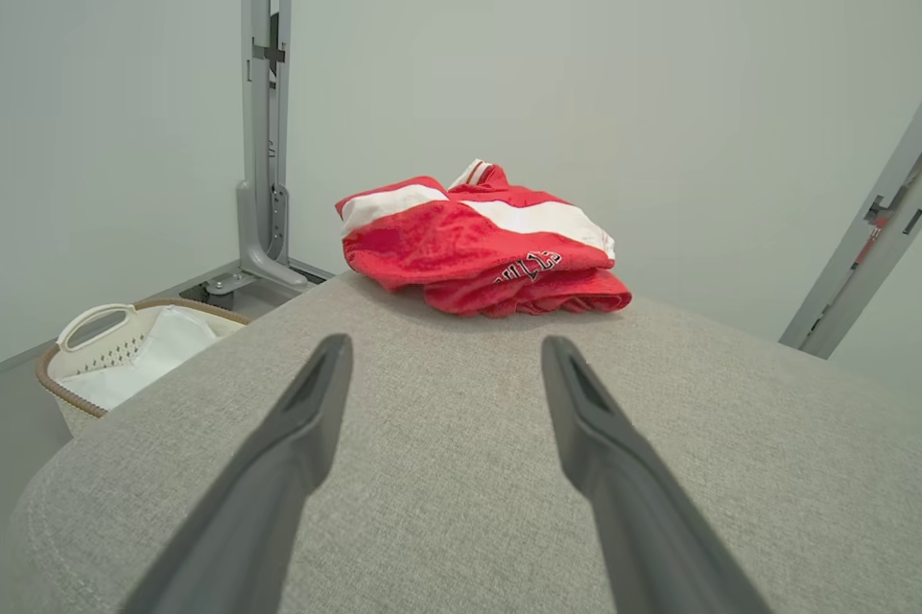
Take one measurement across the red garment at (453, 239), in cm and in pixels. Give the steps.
Real span ≈ 23.8 cm
Edge pixels: (343, 245), (606, 233)
Apparent span = √((606 − 343)² + (245 − 233)²) = 263 px
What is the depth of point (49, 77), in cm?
56.8
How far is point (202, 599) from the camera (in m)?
0.06
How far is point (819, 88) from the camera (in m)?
0.59
